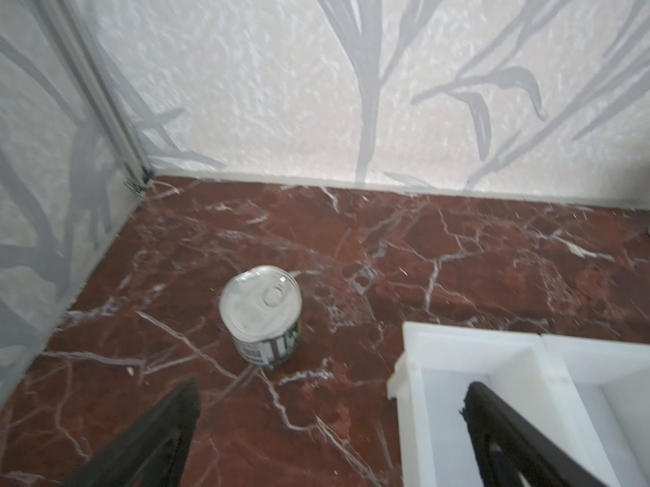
Report the point-to-point distance between point (203,357) and point (206,456). (Unit: centimetres)
Answer:
8.3 cm
Checking: how far is point (203,357) from my camera right now in centimetres?
Answer:
29.0 cm
Depth comparison between point (206,456) and point (313,307): which is farther?
Answer:
point (313,307)
